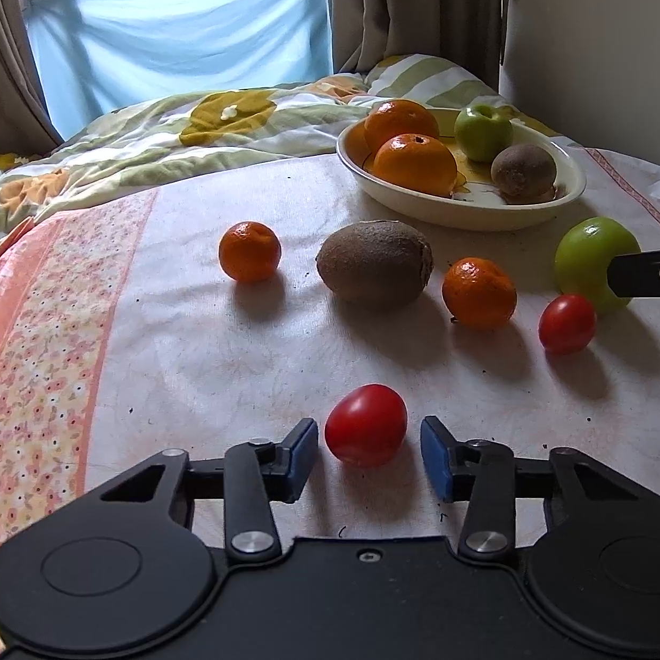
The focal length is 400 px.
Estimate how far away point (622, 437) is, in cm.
16.3
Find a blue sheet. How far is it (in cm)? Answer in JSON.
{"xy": [114, 44], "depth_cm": 93.5}
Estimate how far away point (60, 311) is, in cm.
22.1
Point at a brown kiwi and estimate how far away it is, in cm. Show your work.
Pixel: (377, 265)
Edge pixels: (374, 221), (374, 308)
Size in the image = 308 - 221 = 87 px
True size: about 4.5 cm
Distance = focal length * true size / size in the image = 400 * 4.5 / 87 = 20.7 cm
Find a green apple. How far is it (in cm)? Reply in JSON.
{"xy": [483, 130], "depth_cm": 29.2}
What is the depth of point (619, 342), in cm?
20.0
